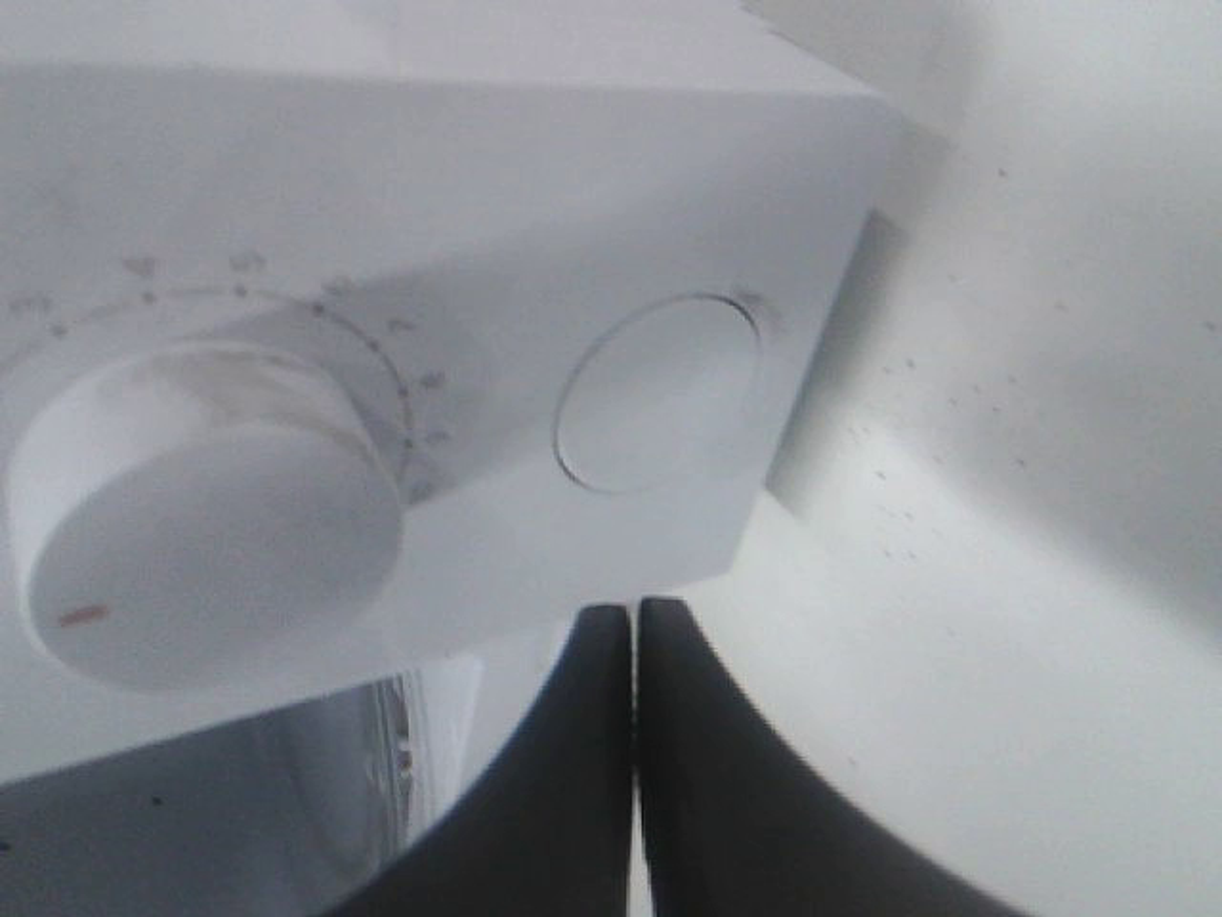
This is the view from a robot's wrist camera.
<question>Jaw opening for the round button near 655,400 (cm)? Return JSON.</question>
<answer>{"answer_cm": 3.0}</answer>
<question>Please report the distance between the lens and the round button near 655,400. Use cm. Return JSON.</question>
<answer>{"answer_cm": 12.8}</answer>
